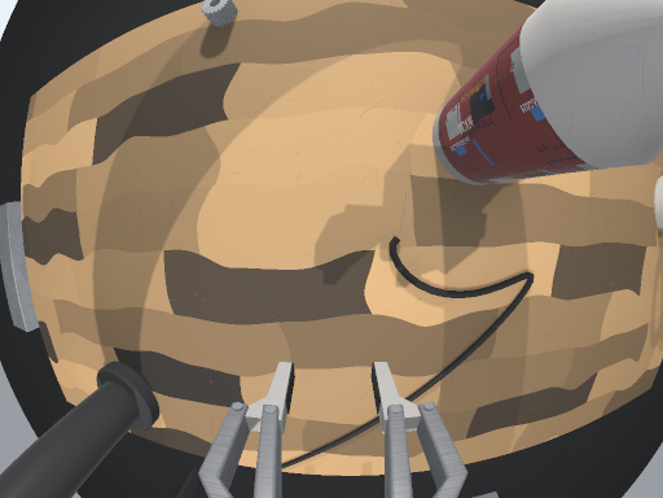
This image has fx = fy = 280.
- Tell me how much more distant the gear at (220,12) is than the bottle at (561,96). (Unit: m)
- 0.105 m
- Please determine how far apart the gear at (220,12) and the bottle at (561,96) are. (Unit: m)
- 0.246 m
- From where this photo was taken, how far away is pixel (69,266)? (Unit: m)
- 0.224 m
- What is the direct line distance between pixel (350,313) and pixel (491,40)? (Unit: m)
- 0.264 m
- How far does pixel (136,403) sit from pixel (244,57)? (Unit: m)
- 0.357 m
